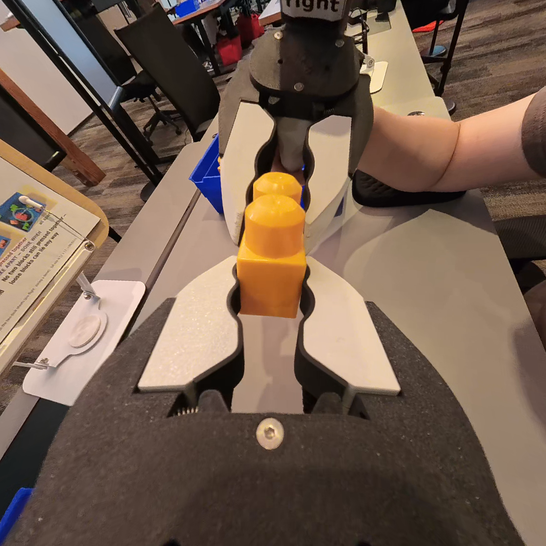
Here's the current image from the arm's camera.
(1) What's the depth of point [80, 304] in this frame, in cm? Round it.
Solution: 48 centimetres.
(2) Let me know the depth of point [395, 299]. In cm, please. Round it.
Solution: 32 centimetres.
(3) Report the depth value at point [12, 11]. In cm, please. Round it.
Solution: 57 centimetres.
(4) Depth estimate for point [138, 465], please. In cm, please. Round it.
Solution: 4 centimetres.
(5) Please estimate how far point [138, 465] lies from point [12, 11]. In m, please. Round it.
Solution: 1.07 metres.
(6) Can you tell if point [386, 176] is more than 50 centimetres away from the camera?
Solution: No.
